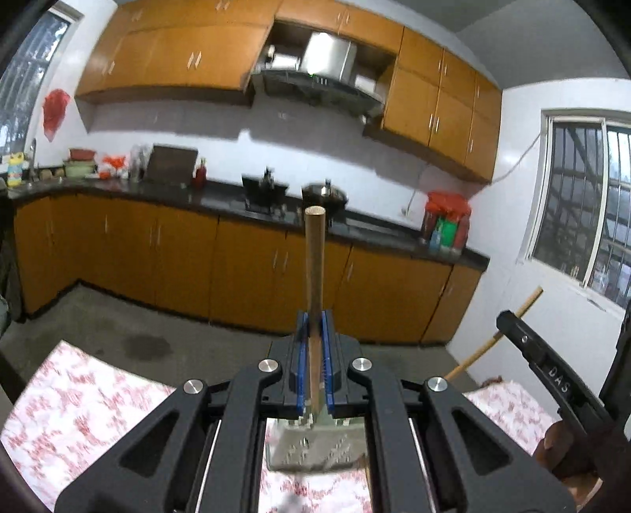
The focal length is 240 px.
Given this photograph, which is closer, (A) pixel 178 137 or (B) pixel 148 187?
(B) pixel 148 187

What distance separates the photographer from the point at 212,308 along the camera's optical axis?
139.7 cm

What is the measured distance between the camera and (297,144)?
170.1 cm

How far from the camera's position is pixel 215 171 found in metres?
1.663

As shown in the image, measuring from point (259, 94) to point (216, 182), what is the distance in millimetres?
769

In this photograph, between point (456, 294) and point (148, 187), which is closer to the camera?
point (148, 187)

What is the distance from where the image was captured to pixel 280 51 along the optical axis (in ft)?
4.653

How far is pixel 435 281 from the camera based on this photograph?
5.146 feet

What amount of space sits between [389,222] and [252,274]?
4.018 ft

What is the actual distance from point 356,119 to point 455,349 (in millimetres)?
2088

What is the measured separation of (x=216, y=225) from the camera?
124.4cm

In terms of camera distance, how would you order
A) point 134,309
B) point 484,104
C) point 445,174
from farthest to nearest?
point 445,174, point 484,104, point 134,309

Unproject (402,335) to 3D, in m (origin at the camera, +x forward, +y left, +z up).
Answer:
(1.678, -0.654, -0.592)

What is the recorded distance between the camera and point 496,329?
53.74 inches

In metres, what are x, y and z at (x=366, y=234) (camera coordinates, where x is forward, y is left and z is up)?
(1.538, -0.335, 0.137)

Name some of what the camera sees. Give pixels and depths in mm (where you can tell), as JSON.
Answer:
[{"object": "floral tablecloth", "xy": [79, 407]}, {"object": "pale green utensil holder", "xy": [316, 450], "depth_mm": 222}]

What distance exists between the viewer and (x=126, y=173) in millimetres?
1447

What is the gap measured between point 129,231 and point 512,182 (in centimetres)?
274.5
